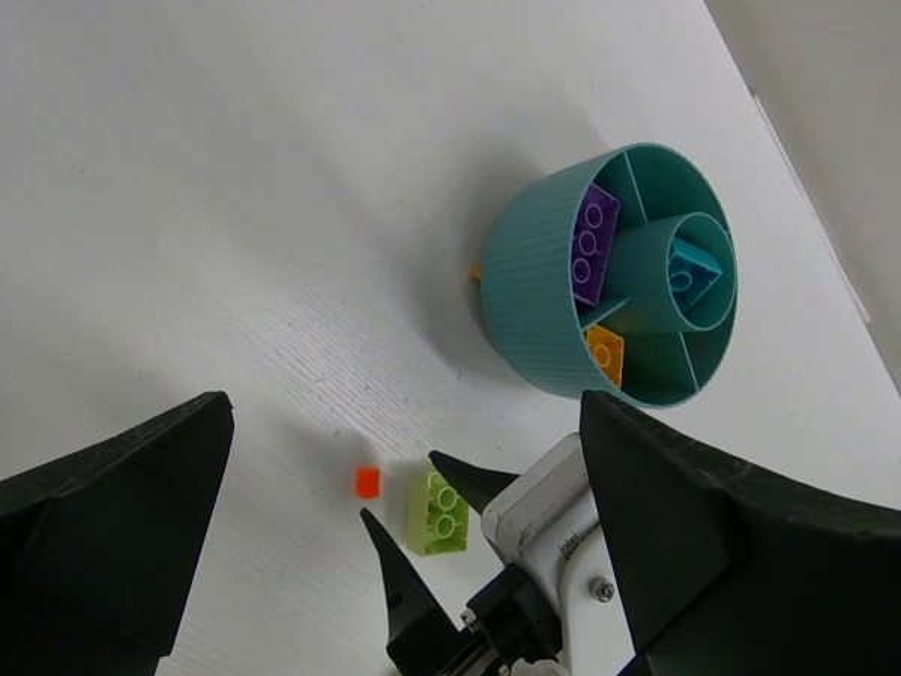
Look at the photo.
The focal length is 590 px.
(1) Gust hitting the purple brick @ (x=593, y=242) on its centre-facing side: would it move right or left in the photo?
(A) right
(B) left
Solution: A
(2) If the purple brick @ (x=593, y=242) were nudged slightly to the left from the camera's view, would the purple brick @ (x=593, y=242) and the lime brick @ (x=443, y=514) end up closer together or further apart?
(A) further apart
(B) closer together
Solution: B
